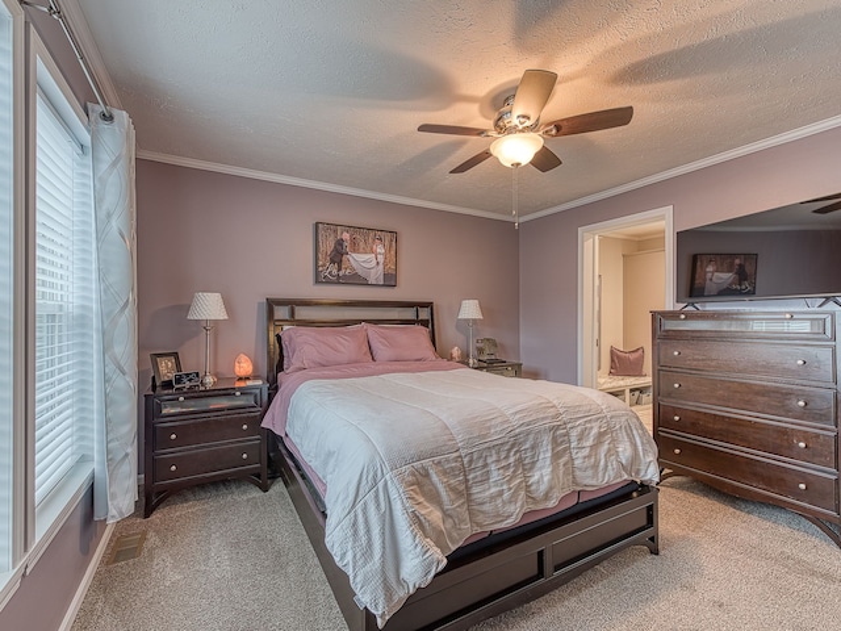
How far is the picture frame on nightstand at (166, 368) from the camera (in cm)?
295.1
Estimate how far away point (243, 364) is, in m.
3.246
